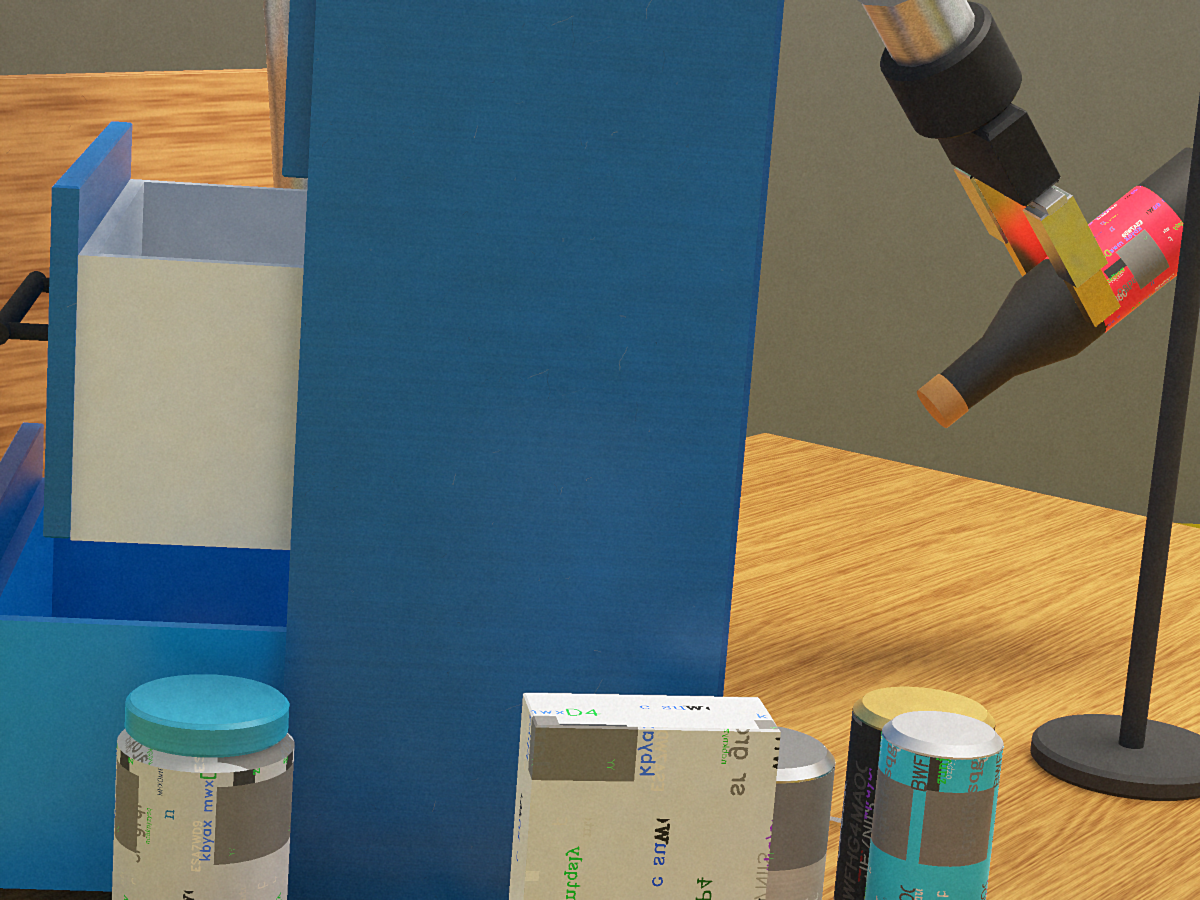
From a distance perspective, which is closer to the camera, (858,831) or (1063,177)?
(858,831)

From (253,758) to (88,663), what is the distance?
12.0cm

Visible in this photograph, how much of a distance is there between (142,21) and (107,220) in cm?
325.5

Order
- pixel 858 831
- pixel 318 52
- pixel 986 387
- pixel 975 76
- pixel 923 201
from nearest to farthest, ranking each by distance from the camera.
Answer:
pixel 318 52, pixel 858 831, pixel 975 76, pixel 986 387, pixel 923 201

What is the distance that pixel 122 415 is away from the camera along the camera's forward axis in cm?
113.5

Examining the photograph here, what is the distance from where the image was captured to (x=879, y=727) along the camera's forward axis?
1152mm

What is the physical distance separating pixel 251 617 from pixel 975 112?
20.07 inches

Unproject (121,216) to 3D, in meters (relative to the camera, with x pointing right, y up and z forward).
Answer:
(-0.234, 0.114, 1.240)

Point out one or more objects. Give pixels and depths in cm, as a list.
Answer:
- bottle (1050, 307): 156.9 cm

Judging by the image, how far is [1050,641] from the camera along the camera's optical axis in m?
1.725

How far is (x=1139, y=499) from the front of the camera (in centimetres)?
479.4

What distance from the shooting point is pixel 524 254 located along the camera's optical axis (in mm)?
1124

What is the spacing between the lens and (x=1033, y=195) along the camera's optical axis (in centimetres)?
150.4

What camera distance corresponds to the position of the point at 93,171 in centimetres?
116.8

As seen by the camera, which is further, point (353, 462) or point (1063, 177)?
point (1063, 177)

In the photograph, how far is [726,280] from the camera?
1135 millimetres

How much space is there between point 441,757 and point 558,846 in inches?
9.11

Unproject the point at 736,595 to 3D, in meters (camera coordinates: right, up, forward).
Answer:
(0.096, -0.102, 1.780)
